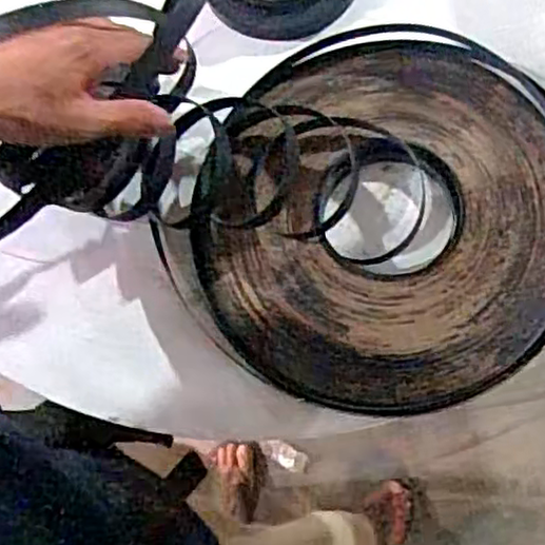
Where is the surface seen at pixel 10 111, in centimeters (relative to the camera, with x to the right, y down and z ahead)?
(-15.3, -9.7, 44.8)

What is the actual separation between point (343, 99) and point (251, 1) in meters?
0.119

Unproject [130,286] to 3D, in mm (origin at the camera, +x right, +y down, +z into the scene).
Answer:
(-107, 9, 581)

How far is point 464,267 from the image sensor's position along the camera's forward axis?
522 mm

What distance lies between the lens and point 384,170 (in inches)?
22.22

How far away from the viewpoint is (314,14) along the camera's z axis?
0.602 m

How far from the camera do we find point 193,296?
1.847 feet

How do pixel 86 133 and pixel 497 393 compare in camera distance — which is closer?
pixel 86 133

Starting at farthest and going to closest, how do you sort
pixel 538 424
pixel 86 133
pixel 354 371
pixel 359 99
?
pixel 538 424 > pixel 359 99 > pixel 354 371 > pixel 86 133

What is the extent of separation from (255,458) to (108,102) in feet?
3.600

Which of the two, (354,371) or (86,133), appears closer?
(86,133)

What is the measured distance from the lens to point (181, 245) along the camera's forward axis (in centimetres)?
56.7

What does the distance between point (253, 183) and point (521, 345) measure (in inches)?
9.36

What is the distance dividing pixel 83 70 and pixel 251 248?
0.567 ft

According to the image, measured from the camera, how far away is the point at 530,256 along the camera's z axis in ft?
1.696

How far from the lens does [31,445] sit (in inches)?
17.29

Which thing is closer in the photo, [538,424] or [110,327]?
[110,327]

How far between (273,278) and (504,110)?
22.7 cm

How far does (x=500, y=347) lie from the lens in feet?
1.649

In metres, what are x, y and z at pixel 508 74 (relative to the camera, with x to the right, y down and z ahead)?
(0.191, -0.160, 0.547)

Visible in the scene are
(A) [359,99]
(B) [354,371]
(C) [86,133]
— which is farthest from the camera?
(A) [359,99]

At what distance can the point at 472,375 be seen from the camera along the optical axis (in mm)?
505

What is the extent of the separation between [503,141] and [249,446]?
3.411ft
